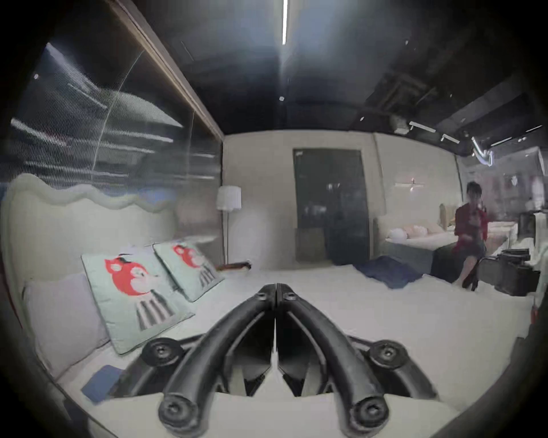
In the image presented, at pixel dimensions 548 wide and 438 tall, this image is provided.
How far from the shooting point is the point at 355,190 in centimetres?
288.3

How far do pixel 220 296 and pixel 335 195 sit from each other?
2673 millimetres

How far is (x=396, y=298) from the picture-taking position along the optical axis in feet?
1.915

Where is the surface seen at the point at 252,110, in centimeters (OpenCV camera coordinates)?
(-46.8, -232.3, 295.4)

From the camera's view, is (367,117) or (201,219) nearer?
(201,219)

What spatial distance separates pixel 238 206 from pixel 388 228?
8.873 ft

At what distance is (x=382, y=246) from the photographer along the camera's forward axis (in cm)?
257.6

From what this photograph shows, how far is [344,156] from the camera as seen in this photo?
2903mm

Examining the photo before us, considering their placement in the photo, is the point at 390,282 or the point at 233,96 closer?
the point at 390,282

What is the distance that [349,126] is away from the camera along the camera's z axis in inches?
107.64

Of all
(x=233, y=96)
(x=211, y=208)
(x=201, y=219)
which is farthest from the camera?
(x=233, y=96)

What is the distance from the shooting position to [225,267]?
1744 mm

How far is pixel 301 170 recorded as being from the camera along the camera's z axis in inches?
114.88

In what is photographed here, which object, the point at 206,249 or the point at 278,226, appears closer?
the point at 206,249

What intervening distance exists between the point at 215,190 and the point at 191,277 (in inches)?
81.47

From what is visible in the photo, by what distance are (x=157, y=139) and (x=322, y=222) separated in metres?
2.747

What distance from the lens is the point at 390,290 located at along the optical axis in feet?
2.231

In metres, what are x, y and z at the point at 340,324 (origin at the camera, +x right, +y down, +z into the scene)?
(0.252, 0.403, 0.506)

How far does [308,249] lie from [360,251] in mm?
1594

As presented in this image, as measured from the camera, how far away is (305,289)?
88.9 cm

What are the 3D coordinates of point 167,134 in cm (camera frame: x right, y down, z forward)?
(-109.0, -87.7, 128.6)

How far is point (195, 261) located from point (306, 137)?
2983 mm

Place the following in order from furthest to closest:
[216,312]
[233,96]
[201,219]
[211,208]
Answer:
[233,96] → [211,208] → [201,219] → [216,312]
